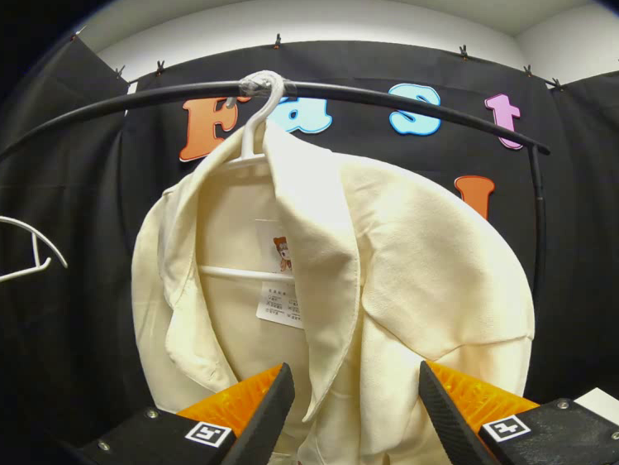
How far does the cream short-sleeved collared shirt located at [348, 292] lie from the point of view of this shot?
1) 42.0 cm
2) 23.7 cm
3) 13.4 cm
4) 74.6 cm

3

How much distance separates the camera from the black horizontal clothes rail located at [397, 103]?
1) 12.7 cm
2) 23.1 cm
3) 42.3 cm

2

How far is the spot at pixel [507, 339] from me, looking through this camera?
1) 10.1 cm
2) 21.2 cm

1

Compute the depth of the spot at pixel [504, 268] in camera coordinates.
1) 18.9 cm
2) 11.5 cm
3) 7.0 cm
4) 31.0 cm

2

